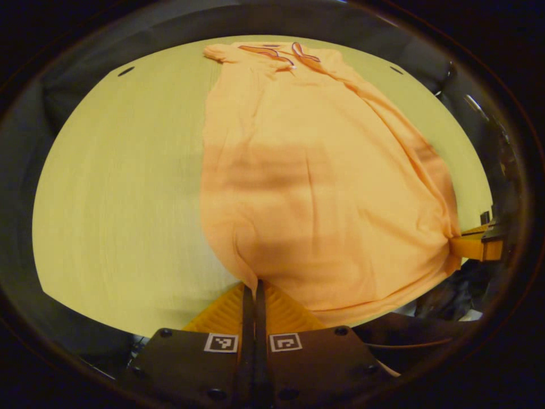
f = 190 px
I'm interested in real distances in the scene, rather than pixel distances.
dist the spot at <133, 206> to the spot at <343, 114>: 11.1in
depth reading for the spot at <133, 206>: 5.7in
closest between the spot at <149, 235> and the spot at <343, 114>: The spot at <149, 235>
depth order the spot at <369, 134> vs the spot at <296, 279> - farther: The spot at <369, 134>
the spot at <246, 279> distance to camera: 5.5in
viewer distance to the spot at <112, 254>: 5.0in
